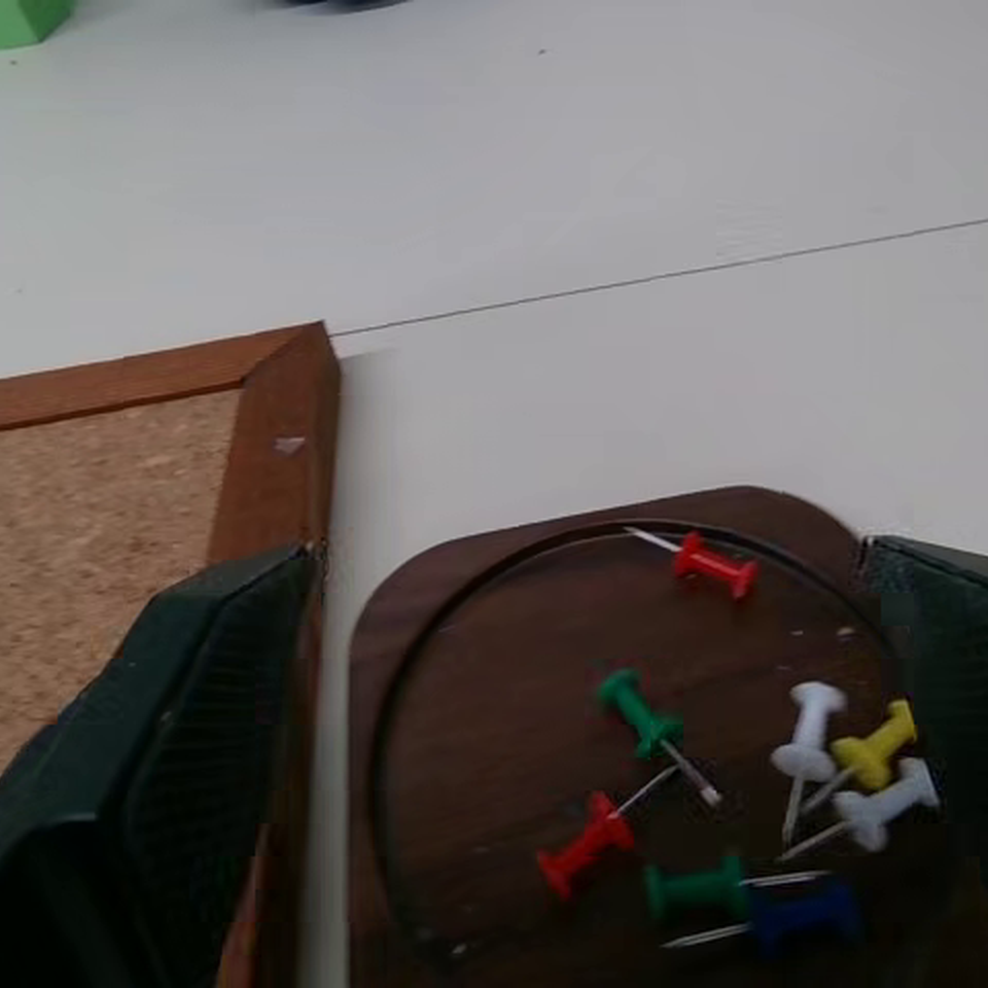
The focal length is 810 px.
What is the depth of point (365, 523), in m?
0.158
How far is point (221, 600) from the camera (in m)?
0.076
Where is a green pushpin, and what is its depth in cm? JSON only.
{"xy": [657, 731], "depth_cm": 12.7}
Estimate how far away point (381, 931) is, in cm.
11.3
